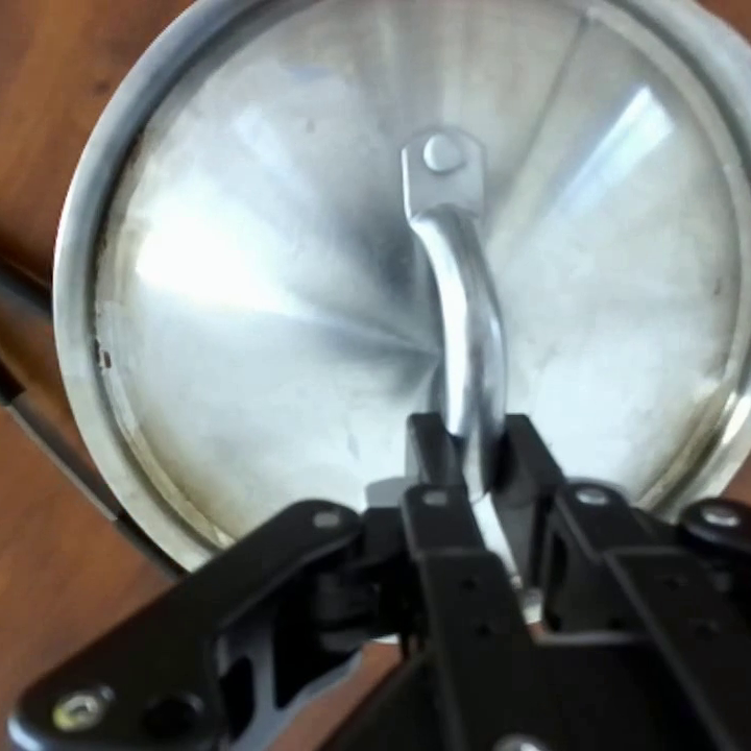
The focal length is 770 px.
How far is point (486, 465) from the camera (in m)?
0.161
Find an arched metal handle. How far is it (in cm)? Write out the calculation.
Pixel: (441, 154)
Edge pixels: (438, 129), (480, 496)
Span in the image = √((480 - 438)² + (496 - 129)²) = 369 px
Real span ≈ 8.8 cm
Depth = focal length · real span / span in the image = 770 · 8.8 / 369 = 18.4 cm
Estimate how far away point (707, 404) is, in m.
0.202
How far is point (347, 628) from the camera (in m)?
0.122
